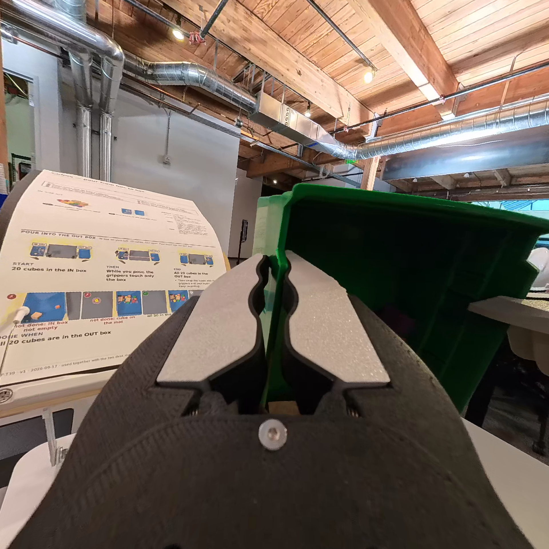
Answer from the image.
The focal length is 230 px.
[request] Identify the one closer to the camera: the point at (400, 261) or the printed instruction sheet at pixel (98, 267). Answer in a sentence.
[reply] The nearer one is the point at (400, 261).
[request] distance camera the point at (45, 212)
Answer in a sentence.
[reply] That's 327 millimetres.
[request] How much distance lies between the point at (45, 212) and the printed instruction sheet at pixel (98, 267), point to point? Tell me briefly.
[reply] Roughly 114 millimetres.
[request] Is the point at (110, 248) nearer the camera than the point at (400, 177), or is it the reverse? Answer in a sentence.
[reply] The point at (110, 248) is nearer the lens.
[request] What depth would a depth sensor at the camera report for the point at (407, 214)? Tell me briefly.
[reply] Roughly 186 millimetres.
